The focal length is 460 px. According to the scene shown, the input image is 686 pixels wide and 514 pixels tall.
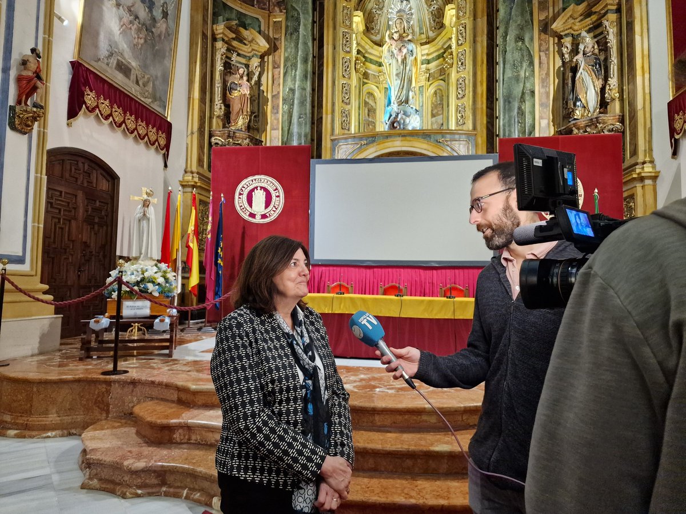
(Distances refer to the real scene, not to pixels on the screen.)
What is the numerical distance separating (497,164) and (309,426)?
1.13 metres

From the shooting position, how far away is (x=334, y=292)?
6.62m

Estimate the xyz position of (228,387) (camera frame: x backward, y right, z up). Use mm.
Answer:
(-1569, -392, -449)

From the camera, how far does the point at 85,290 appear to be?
7.20m

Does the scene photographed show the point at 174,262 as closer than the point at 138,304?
No

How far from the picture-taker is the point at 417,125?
39.2 feet

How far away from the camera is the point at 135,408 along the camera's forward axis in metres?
3.80

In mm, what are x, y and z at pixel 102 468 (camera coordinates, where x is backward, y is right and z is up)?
(-3115, -1641, -1442)

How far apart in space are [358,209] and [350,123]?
20.6 ft

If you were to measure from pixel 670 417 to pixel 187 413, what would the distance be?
364cm

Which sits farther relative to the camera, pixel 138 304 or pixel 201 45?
pixel 201 45

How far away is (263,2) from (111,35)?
5.43 m

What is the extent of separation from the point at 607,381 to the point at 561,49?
1234 cm

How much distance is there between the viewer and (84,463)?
319 centimetres

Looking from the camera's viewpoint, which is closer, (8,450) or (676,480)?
(676,480)

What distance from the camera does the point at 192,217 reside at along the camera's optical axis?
331 inches

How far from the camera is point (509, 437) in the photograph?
50.7 inches

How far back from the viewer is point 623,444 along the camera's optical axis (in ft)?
1.31

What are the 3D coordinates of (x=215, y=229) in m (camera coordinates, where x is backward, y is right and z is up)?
(-7.19, -2.01, 0.44)

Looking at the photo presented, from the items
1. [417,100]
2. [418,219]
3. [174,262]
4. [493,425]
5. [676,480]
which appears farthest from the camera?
[417,100]

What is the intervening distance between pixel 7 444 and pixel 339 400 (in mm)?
3392

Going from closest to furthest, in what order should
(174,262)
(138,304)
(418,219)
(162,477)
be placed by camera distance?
(162,477)
(138,304)
(418,219)
(174,262)

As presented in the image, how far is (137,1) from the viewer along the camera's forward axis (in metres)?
7.96
